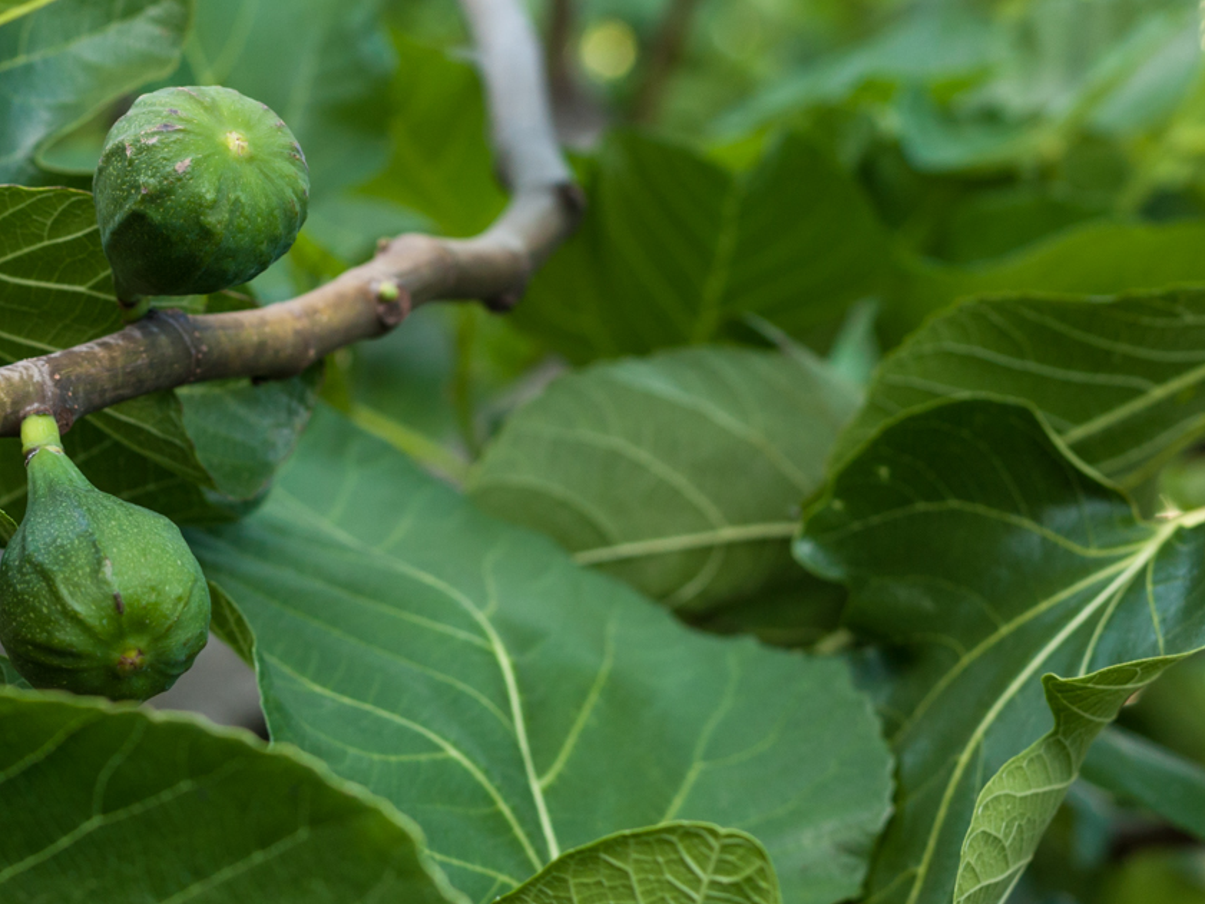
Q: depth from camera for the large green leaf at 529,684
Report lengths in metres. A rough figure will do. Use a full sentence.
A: The large green leaf at 529,684 appears at a camera distance of 0.38 m.
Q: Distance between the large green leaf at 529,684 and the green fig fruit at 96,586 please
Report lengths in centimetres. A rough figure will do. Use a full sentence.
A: The large green leaf at 529,684 and the green fig fruit at 96,586 sit about 12 cm from each other.
